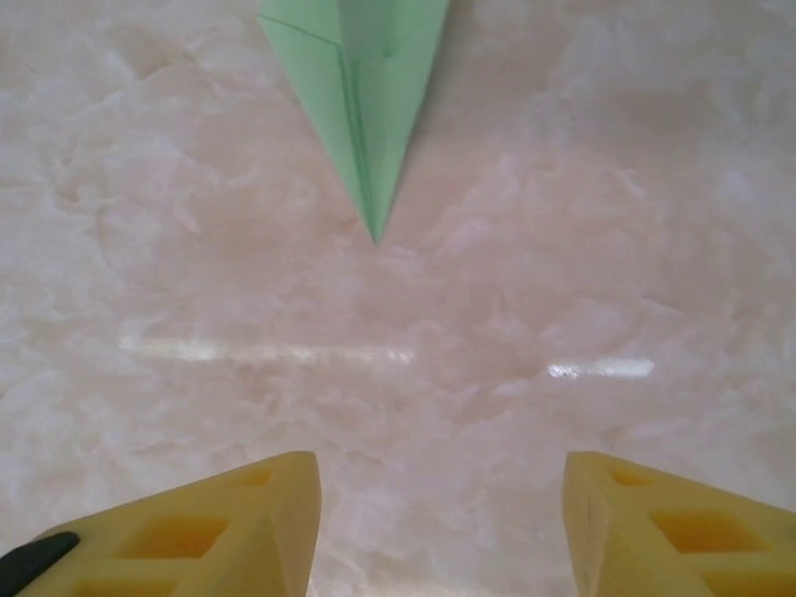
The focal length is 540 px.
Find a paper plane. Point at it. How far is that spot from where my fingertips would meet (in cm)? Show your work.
Where the fingertips would meet: at (444, 477), depth ≈ 9.3 cm
Paper plane: at (360, 52), depth ≈ 28.0 cm
Forward = object depth − fingertip depth = 28.0 − 9.3 = 18.7 cm
Right of the fingertips ≈ -4.2 cm
Down from the fingertips ≈ -14.9 cm
Total distance = √(forward² + right² + down²) = √(18.7² + (-4.2)² + (-14.9)²) = 24.3 cm
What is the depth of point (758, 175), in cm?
26.6
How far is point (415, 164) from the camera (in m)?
0.274
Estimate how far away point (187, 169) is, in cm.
27.9
